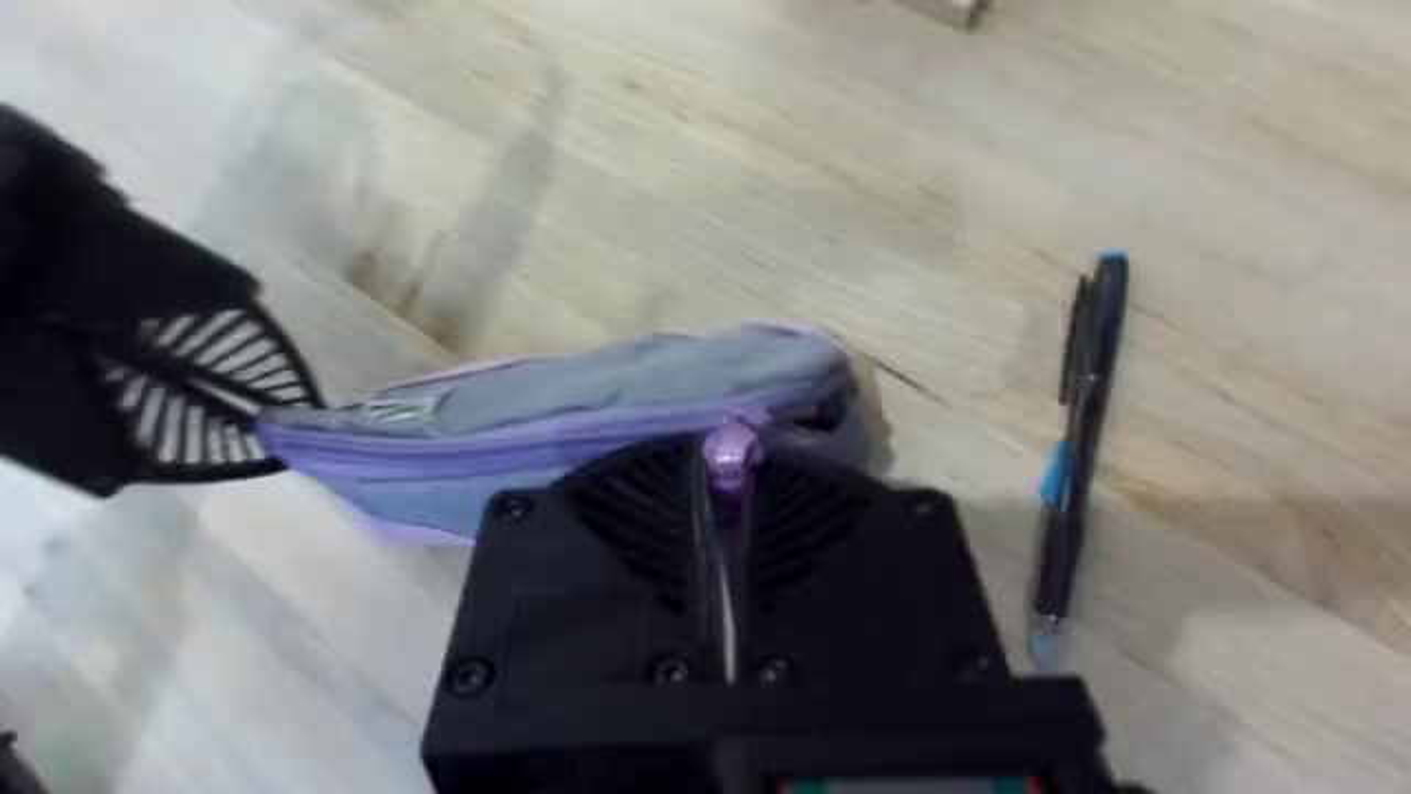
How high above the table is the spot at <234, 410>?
0.090 metres
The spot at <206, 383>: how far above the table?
0.096 metres
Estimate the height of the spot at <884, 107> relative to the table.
0.000 metres
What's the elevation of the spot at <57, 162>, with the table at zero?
0.141 metres
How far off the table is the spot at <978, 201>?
0.000 metres
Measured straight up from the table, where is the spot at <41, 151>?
0.146 metres
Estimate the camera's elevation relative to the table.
0.311 metres
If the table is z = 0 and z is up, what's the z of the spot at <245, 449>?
0.079 metres
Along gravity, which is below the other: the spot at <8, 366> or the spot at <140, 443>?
the spot at <140, 443>
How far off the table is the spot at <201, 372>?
0.098 metres
